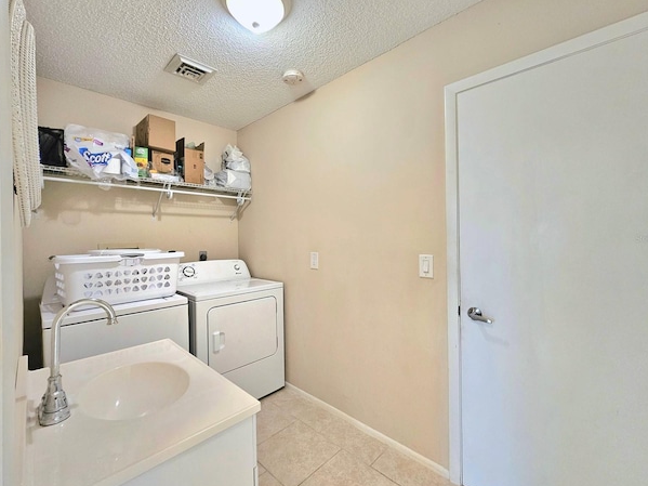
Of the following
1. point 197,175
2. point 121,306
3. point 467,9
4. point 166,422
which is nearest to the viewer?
point 166,422

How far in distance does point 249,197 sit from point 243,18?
1.62m

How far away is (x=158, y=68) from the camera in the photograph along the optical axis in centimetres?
187

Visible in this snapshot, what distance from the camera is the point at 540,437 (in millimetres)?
1225

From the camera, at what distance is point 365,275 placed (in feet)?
6.11

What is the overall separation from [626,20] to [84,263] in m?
2.67

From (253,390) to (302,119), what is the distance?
214 centimetres

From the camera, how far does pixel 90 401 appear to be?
1.10 m

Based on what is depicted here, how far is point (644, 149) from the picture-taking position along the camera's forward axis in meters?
0.98

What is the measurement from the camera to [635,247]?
101cm

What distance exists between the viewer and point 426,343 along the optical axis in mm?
1583

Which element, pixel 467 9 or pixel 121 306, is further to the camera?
pixel 121 306

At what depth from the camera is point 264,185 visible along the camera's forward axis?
8.60 ft

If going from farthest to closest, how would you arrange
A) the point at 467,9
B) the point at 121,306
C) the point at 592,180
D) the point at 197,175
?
the point at 197,175 → the point at 121,306 → the point at 467,9 → the point at 592,180

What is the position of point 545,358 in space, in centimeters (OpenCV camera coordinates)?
(95, 49, 121)

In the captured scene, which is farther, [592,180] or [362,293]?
[362,293]

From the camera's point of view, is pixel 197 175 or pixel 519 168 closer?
pixel 519 168

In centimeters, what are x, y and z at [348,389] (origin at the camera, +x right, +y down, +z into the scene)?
(17, 101, 199)

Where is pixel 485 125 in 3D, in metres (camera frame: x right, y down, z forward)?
(0.77, -0.56, 1.33)

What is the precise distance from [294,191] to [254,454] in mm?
1770

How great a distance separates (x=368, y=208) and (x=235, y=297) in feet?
3.82

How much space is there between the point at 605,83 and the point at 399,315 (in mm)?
1364

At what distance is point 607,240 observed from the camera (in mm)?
1059
